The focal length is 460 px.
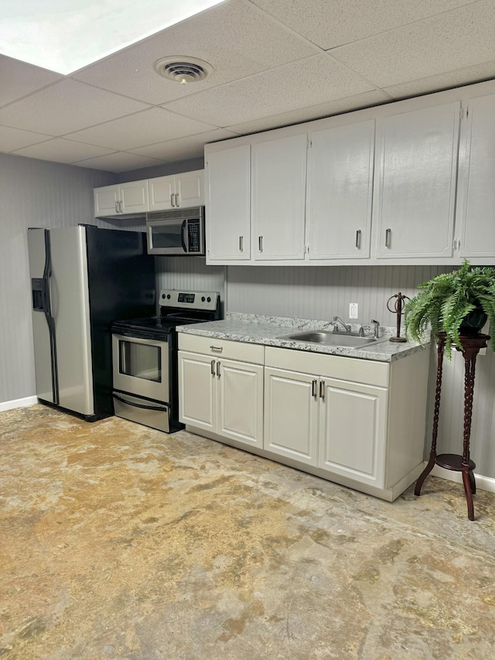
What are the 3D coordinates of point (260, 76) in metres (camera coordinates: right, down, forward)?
(0.07, -1.31, 2.40)

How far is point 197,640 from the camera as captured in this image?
1.72 m

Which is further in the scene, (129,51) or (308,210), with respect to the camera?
(308,210)

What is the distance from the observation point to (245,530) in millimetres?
2414

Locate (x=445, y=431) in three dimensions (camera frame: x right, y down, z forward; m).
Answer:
(1.28, 0.66, 3.00)

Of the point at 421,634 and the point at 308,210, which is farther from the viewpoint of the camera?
the point at 308,210

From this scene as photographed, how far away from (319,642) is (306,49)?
2.46 metres

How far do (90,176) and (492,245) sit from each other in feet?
12.7

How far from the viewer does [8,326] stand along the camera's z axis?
4.29 meters

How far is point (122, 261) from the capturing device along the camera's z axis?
4.23 m

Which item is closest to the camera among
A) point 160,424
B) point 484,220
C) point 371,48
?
point 371,48

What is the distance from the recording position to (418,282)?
9.80 ft

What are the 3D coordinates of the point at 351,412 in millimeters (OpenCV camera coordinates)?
(609, 480, 2709)

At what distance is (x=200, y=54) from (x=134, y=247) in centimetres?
239

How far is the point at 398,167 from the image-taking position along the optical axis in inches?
108

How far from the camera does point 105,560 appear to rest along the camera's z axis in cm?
218

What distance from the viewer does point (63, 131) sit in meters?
3.40

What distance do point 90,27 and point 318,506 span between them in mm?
2704

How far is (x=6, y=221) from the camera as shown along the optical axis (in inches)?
165

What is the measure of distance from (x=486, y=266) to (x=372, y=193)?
2.62 ft

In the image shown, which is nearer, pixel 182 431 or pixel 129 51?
pixel 129 51

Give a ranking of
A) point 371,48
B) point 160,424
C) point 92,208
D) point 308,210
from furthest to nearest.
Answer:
point 92,208, point 160,424, point 308,210, point 371,48

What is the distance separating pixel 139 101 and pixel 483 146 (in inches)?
76.7
